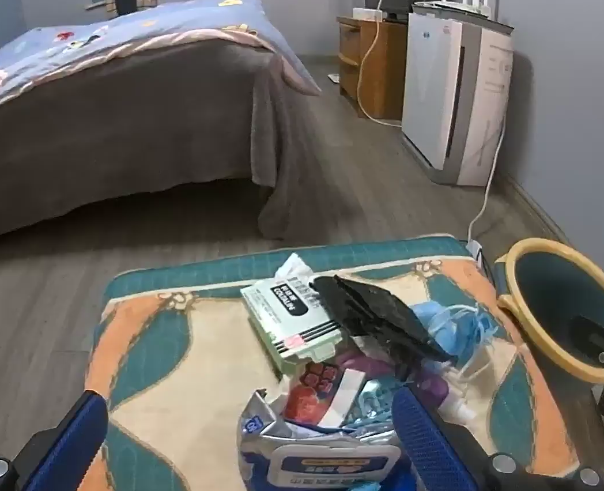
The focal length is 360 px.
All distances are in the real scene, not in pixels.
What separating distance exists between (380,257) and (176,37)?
2.121 ft

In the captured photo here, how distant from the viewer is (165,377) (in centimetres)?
33.5

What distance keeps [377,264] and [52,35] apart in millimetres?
2316

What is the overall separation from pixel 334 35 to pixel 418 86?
7.162ft

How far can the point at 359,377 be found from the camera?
11.50 inches

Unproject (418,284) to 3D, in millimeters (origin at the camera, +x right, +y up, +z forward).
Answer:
(153, -47, 443)

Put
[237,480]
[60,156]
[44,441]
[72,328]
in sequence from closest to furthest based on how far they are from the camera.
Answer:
[44,441], [237,480], [72,328], [60,156]

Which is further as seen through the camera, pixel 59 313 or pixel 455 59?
pixel 455 59

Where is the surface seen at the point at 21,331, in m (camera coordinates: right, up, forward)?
(-0.664, -0.187, 0.631)

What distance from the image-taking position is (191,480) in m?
0.25

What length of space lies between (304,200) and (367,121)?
2.710 feet

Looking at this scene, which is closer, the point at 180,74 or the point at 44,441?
the point at 44,441

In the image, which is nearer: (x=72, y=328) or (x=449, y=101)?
(x=72, y=328)

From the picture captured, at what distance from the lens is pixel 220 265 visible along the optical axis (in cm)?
45.8

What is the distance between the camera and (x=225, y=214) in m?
0.98

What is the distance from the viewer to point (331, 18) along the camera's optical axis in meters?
2.77

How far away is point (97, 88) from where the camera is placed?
683 mm

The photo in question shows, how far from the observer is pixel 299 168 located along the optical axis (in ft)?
3.16

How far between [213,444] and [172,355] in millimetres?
117

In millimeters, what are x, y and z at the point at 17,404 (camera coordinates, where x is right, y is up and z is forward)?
(-565, -306, 487)

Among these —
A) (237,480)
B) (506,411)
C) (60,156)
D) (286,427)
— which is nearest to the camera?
(286,427)

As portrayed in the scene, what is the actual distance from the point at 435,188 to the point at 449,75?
1.265 ft

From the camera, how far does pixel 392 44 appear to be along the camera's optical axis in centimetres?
141.8
